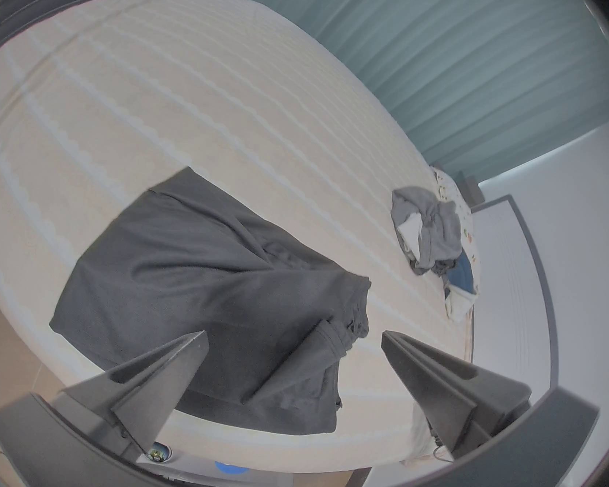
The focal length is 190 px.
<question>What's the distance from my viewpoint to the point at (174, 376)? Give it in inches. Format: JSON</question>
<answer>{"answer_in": 2.2}</answer>
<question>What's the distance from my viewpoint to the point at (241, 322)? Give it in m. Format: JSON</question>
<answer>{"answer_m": 0.161}</answer>
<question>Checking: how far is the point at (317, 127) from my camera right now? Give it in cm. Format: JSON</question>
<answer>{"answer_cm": 36.9}</answer>
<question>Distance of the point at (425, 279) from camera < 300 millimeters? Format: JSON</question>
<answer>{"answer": false}</answer>
